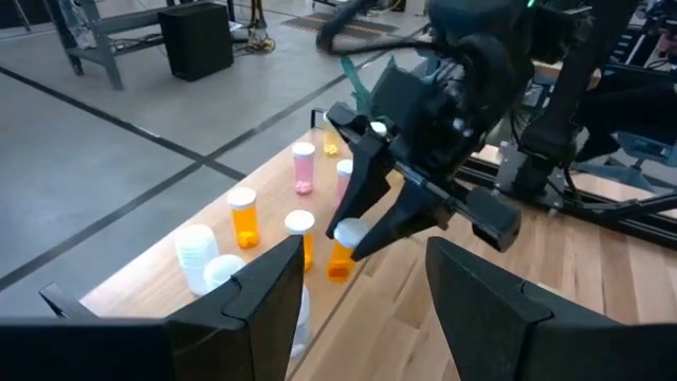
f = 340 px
What is the depth gap between the gripper fingertips and the white cap @ (351, 229), along the approach direction only in cm? Just the number. 16.0
aim check on the white cap @ (351, 229), tolerance 4.4 cm
Write 1 for yes and 0 for no. 0
